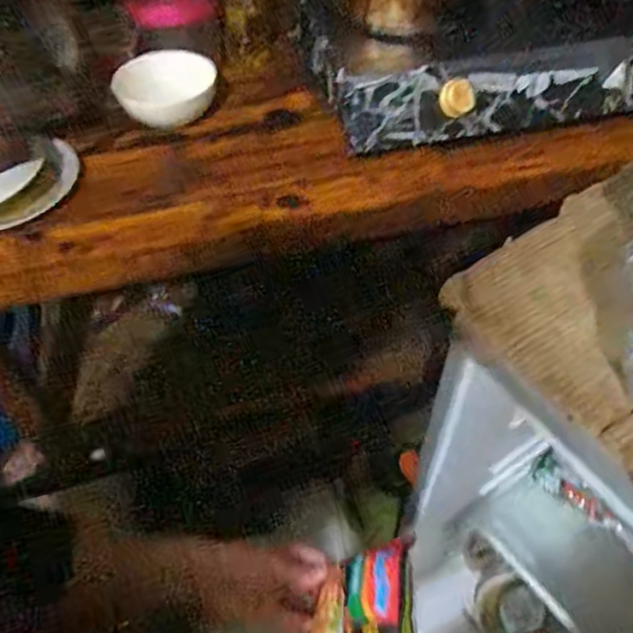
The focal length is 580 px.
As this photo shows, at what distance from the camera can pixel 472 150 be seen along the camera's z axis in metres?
0.842

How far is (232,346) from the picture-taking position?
95.5 cm

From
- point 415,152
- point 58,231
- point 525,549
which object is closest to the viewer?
point 58,231

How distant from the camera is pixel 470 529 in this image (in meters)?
1.185

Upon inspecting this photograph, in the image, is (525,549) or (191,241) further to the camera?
(525,549)

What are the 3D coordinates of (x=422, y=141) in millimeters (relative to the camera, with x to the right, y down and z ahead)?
(150, -249, 820)

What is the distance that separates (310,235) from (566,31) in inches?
18.91

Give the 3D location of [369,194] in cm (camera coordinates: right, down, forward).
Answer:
(7.5, -17.0, 80.8)

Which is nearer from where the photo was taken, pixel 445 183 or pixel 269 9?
pixel 445 183

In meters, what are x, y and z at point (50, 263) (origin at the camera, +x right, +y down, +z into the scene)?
(-0.335, -0.067, 0.745)

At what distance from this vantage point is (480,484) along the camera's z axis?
3.013 feet

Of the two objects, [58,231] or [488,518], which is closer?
[58,231]

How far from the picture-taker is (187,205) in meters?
0.784

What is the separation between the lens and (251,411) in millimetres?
1006

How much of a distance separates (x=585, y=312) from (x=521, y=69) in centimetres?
47.7

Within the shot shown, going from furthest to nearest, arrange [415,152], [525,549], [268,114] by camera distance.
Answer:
1. [525,549]
2. [268,114]
3. [415,152]

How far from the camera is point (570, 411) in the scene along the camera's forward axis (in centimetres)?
45.0

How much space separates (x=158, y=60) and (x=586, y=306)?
2.373 feet

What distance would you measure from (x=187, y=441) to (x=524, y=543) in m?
0.683

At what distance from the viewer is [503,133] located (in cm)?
84.3

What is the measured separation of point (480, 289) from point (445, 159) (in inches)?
15.33

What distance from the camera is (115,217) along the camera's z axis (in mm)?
774

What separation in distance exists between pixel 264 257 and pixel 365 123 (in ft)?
0.770
